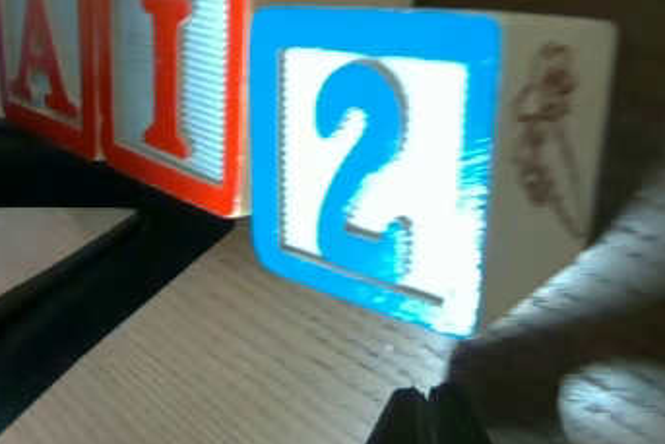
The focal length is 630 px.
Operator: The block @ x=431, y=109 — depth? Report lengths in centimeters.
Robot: Its depth is about 5.5 cm.
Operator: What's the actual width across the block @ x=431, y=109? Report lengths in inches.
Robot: Around 1.5 in across.
